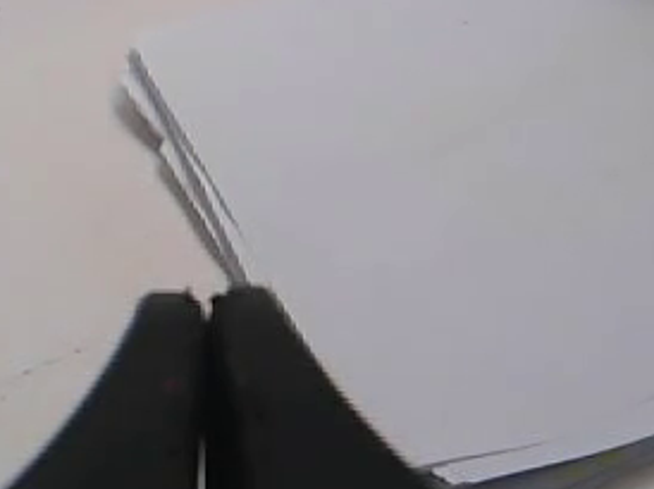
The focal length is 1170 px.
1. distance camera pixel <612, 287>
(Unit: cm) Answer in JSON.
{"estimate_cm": 33.2}
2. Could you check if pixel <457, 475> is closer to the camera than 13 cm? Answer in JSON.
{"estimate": false}
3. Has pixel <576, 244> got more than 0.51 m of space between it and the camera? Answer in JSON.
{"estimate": false}
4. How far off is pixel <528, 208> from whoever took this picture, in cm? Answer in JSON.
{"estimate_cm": 35.5}
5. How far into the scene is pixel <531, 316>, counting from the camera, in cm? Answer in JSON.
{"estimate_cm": 32.7}
